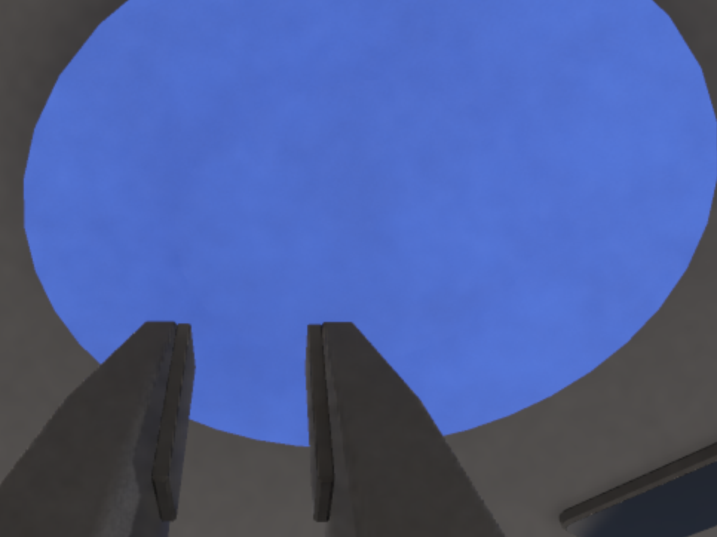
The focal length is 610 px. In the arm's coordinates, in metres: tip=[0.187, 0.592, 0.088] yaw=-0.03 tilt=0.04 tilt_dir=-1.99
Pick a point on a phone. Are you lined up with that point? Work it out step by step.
Phone: at (698, 490)
Going straight down, the gripper lands at: (264, 84)
Offset right in the picture ≈ 0.230 m
Offset up in the picture ≈ -0.224 m
Picture right, in the arm's axes = (cos(yaw), sin(yaw)) = (cos(-0.03), sin(-0.03)) = (1.000, -0.030)
Picture up, in the arm's axes = (-sin(yaw), cos(yaw)) = (0.030, 1.000)
Move = offset right × picture right + offset up × picture up = 0.230 × (1.000, -0.030) + (-0.224) × (0.030, 1.000) = (0.223, -0.231) m
Goal = tip + move = (0.187, 0.592) + (0.223, -0.231) = (0.410, 0.361) m
Length of the move = √(0.223² + (-0.231)²) = 0.321 m
Lined up (within 0.02 m)? 0.321 ≥ 0.02, so no
